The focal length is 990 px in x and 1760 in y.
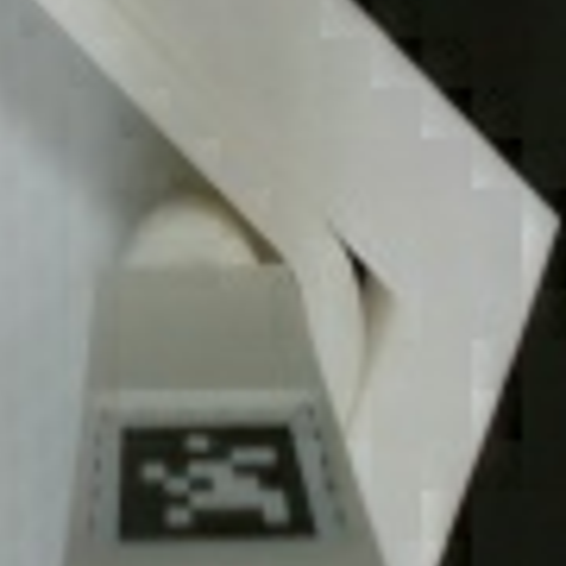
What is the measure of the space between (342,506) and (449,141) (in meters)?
0.076

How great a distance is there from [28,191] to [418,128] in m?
0.078

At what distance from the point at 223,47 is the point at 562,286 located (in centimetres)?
7.9

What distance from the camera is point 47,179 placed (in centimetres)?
19.8

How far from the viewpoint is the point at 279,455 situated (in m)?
0.116

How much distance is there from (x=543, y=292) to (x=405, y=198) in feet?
0.150

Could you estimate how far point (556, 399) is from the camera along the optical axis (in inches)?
8.24

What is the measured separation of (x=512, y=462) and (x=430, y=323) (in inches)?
1.66

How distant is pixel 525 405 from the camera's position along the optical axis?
0.686 feet

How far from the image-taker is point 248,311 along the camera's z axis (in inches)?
6.03

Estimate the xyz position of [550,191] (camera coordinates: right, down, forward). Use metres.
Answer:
(0.053, -0.010, 0.206)

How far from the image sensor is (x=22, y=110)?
7.72 inches

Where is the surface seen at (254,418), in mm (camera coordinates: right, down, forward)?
(-4, 10, 124)

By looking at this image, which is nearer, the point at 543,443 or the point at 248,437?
the point at 248,437

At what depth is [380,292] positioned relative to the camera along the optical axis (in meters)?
0.178

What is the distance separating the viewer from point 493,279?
0.581ft

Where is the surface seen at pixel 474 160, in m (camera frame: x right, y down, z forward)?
(0.033, -0.012, 0.176)

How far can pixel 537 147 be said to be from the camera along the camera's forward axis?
0.673ft
